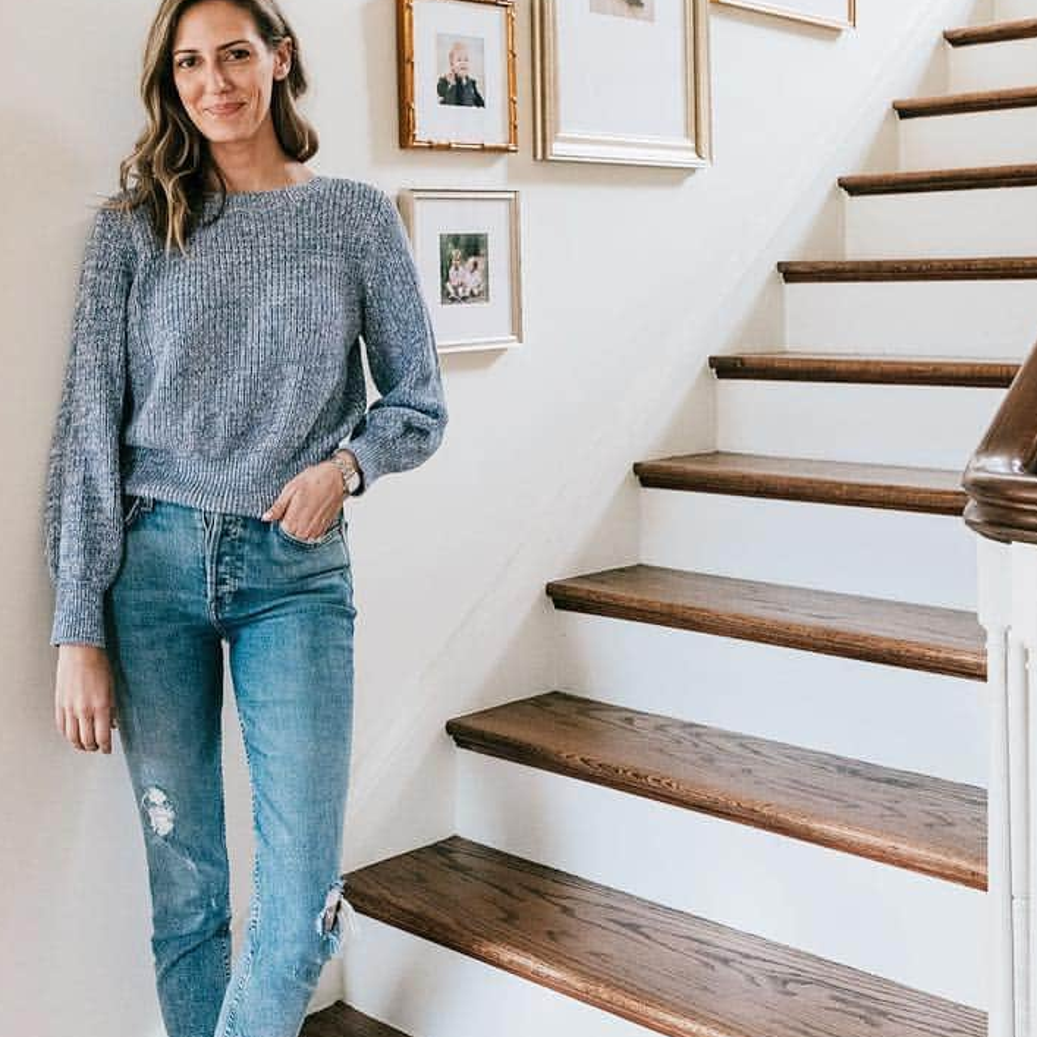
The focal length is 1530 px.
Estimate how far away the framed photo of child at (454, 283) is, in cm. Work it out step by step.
Edge pixels: (459, 189), (459, 356)
Actual span ≈ 26.9 cm
Apparent span = 356 - 189 = 167 px
Distance from the camera = focal length * actual span / apparent span = 1530 * 26.9 / 167 = 246.4 cm
